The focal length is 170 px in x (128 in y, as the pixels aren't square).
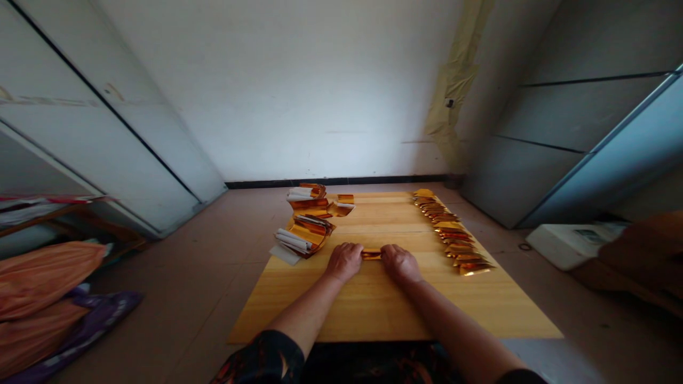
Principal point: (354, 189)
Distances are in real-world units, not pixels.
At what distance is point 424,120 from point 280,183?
1.717 m

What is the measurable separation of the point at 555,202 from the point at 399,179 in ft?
3.853

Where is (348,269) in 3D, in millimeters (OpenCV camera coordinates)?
(-14, 241, 382)

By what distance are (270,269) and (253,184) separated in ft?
5.897

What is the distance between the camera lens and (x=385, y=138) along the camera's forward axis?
1.524 meters

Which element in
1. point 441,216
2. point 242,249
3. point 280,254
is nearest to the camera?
point 280,254

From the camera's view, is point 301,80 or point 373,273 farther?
point 301,80

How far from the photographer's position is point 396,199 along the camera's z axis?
703 mm

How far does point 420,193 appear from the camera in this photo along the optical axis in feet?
2.468

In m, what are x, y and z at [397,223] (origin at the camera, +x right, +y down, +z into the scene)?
(0.147, 0.152, 0.572)

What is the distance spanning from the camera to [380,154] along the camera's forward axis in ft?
5.227

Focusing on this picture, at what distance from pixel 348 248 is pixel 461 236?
1.152ft

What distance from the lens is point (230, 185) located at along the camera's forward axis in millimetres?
1906

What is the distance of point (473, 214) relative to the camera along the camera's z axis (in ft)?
4.476

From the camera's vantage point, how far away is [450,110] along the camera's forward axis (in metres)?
1.354

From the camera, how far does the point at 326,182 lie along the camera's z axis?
6.266ft

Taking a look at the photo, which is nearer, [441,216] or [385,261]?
[385,261]

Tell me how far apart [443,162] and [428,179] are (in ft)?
1.029

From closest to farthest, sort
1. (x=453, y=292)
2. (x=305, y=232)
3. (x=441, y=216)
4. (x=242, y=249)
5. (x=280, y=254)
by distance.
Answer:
1. (x=453, y=292)
2. (x=280, y=254)
3. (x=305, y=232)
4. (x=441, y=216)
5. (x=242, y=249)

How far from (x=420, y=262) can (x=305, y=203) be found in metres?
0.500

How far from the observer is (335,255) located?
0.419m

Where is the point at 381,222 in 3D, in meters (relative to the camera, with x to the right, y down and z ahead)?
(0.091, 0.151, 0.575)

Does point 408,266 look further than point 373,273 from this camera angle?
No
